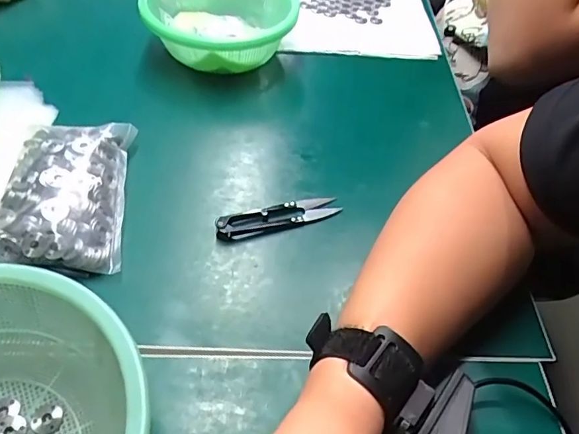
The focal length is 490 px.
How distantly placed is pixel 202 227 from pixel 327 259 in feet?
0.339

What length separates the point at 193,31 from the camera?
553 mm

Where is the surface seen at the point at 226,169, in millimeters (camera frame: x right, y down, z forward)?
(-57, -43, 443)

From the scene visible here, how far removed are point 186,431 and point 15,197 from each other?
0.691ft

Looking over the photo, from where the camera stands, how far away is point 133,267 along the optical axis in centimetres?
35.7

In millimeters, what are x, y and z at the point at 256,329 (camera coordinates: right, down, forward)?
(-23, 77, 336)

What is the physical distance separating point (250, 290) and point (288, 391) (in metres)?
0.081

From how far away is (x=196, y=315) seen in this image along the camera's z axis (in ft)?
1.113

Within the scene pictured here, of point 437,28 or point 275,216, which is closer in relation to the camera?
point 275,216

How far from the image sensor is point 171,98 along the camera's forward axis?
0.510 meters

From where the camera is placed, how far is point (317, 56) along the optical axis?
1.853 feet

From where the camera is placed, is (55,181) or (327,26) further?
(327,26)

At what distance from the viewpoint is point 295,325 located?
33.9cm

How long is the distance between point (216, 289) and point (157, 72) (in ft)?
0.907

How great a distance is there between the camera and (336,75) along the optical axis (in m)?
0.537

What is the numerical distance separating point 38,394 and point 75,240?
10.7cm

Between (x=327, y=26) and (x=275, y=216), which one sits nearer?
(x=275, y=216)

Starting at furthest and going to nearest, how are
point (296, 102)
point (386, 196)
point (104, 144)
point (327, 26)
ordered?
1. point (327, 26)
2. point (296, 102)
3. point (386, 196)
4. point (104, 144)

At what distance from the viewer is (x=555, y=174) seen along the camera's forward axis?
27.6cm

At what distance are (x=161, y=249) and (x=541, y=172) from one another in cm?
26.8

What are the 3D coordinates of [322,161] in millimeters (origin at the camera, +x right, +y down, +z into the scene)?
(31, -51, 452)

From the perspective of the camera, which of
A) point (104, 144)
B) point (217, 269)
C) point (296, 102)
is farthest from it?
point (296, 102)

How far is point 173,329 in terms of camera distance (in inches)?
13.06
